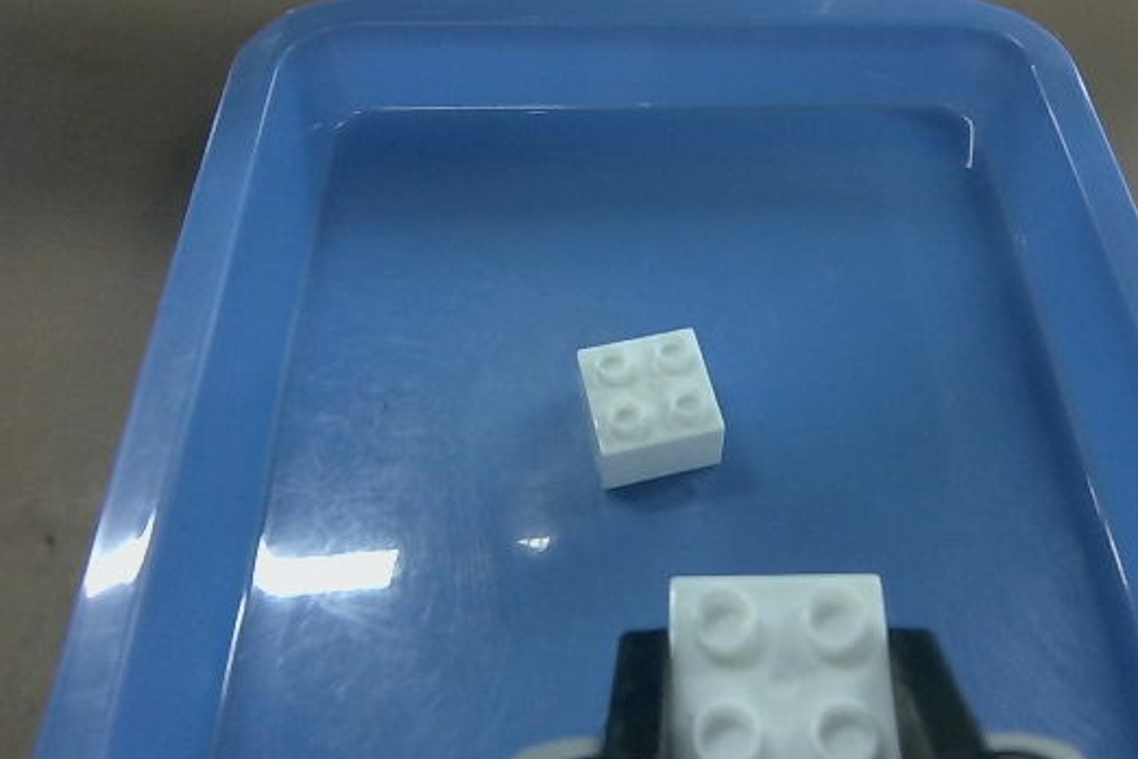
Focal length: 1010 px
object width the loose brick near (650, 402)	3.2 centimeters
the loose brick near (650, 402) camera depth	25.7 centimeters
